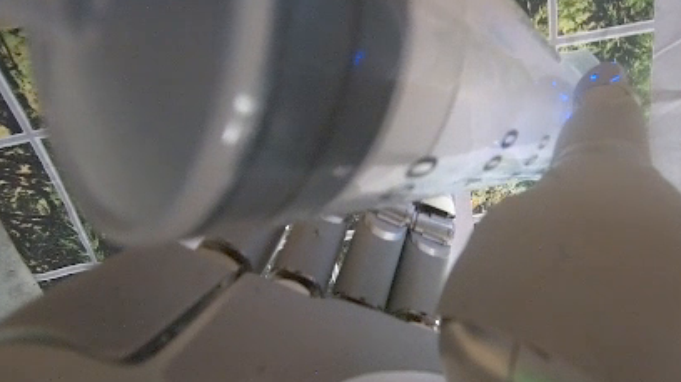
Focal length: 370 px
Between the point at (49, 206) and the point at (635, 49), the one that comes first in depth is the point at (635, 49).
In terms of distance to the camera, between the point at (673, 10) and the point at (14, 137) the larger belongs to the point at (14, 137).
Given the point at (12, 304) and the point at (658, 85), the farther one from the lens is the point at (12, 304).
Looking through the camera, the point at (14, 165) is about 25.1 in away.
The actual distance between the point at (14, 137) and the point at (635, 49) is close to 32.8 in.
